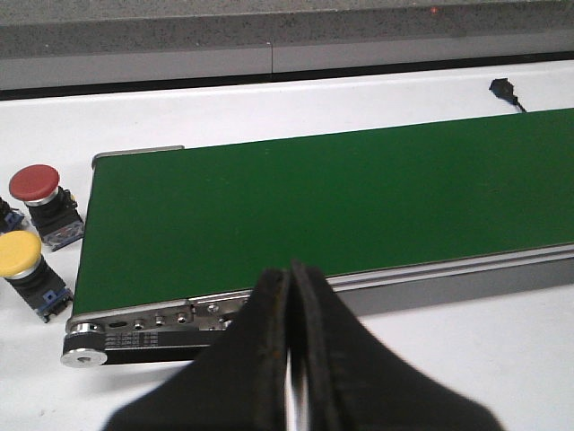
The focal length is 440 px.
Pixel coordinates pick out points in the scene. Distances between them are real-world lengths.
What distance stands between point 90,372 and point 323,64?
43.9 cm

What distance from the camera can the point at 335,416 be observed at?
62mm

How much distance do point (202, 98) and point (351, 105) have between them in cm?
18.7

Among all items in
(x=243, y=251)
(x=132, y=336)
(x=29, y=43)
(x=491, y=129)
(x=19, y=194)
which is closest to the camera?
(x=132, y=336)

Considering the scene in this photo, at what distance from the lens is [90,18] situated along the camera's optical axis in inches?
19.01

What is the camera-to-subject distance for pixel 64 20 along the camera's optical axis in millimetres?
480

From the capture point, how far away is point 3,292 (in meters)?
0.380

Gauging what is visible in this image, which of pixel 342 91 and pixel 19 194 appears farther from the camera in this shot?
pixel 342 91

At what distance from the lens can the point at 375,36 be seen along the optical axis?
1.803 feet

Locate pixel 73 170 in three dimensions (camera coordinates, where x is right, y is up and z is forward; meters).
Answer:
(-0.227, 0.027, 0.468)

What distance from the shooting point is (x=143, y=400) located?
0.063 m

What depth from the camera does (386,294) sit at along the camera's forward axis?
348 mm

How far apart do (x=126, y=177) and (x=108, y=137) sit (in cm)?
15.1

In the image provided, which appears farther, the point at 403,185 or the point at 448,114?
the point at 448,114

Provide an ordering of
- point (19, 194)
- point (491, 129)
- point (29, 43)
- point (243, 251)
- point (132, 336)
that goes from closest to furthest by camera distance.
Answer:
point (132, 336) → point (243, 251) → point (19, 194) → point (491, 129) → point (29, 43)

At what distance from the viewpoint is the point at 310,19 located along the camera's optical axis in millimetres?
518

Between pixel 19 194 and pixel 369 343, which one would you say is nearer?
pixel 369 343

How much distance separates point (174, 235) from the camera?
337mm

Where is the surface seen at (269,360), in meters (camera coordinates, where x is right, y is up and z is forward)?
(-0.003, -0.026, 0.071)

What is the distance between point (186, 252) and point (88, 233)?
7.9 centimetres

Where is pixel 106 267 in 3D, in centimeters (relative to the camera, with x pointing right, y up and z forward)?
(-13.1, -5.2, 31.9)

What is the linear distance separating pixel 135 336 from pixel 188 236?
0.261 ft

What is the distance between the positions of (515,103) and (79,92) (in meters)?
0.544
